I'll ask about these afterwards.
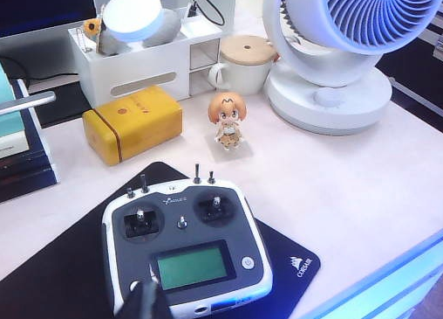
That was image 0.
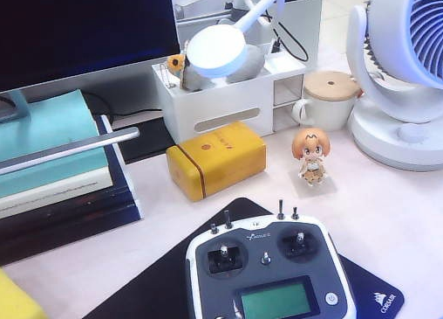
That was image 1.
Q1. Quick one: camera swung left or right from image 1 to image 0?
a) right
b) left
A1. a

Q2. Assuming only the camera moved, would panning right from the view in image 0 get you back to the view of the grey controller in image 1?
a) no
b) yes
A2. a

